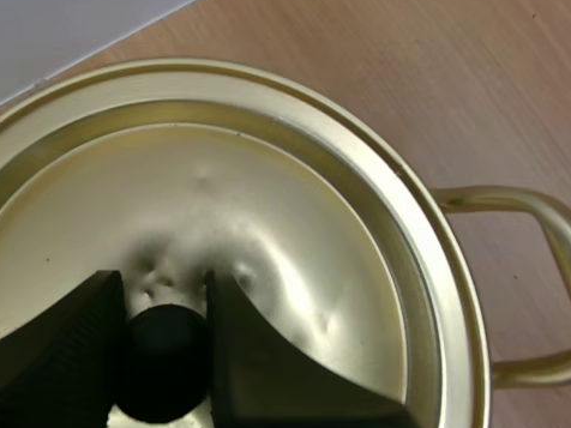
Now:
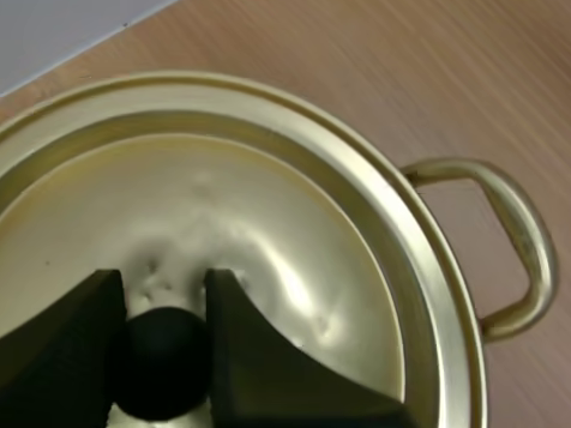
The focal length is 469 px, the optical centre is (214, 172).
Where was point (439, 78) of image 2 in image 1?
[554, 67]
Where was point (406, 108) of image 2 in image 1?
[508, 100]
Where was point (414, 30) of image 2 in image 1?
[531, 9]
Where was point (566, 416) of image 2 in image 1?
out of view
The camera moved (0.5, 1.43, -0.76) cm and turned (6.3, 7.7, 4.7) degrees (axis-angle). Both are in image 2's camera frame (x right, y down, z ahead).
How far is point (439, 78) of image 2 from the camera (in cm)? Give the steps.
Same point in image 1: (554, 67)
Lens distortion: small
Corrected for the turn = (554, 67) rotated by (-6.3, -7.7, -4.7) degrees = (454, 104)
Parallax in y = 104 - 78 = 26 px
Pixels from centre = 104 - 172 = -68 px
Depth = (focal length * move down - pixels from centre * move ahead) / parallax = (469 * 1.43 - (-68) * (-0.76)) / 26 = (670.67 - 51.68) / 26 = 618.99 / 26 = 23.8 cm
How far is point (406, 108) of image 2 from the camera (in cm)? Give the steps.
Same point in image 1: (508, 100)
Lens distortion: small
Corrected for the turn = (508, 100) rotated by (-6.3, -7.7, -4.7) degrees = (419, 136)
Parallax in y = 136 - 108 = 28 px
Pixels from centre = 136 - 172 = -36 px
Depth = (focal length * move down - pixels from centre * move ahead) / parallax = (469 * 1.43 - (-36) * (-0.76)) / 28 = (670.67 - 27.36) / 28 = 643.31 / 28 = 23.0 cm
